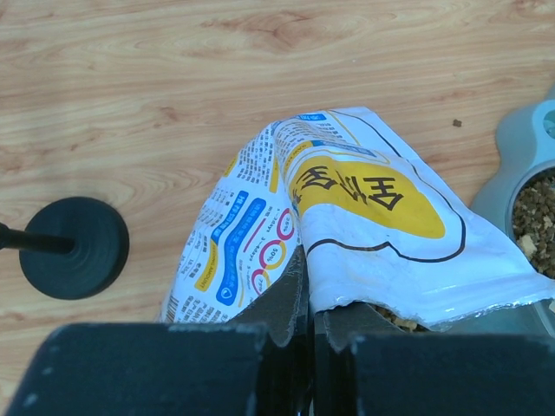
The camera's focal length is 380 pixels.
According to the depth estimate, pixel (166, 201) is 17 in from the camera.
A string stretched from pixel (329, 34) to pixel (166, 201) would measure 11 in.
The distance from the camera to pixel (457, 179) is 16 in.
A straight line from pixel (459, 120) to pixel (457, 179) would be 3 in long.
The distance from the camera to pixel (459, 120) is 16 in.
